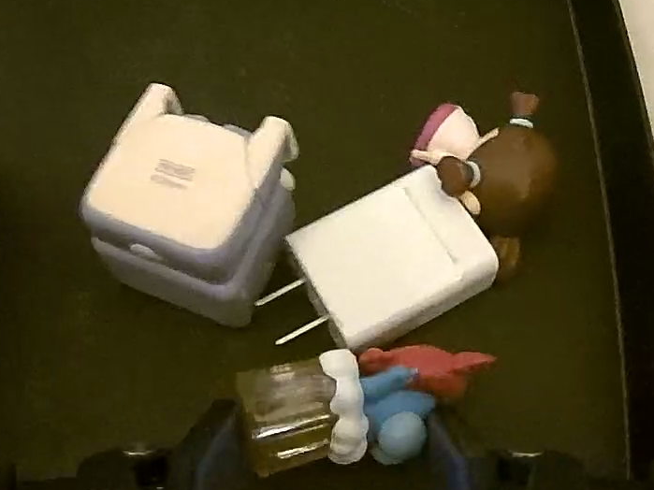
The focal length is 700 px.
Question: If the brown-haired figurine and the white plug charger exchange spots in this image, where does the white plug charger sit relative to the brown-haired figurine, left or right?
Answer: right

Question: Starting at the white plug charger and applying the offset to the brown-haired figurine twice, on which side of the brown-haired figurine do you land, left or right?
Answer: right

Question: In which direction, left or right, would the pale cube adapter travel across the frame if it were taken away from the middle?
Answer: left

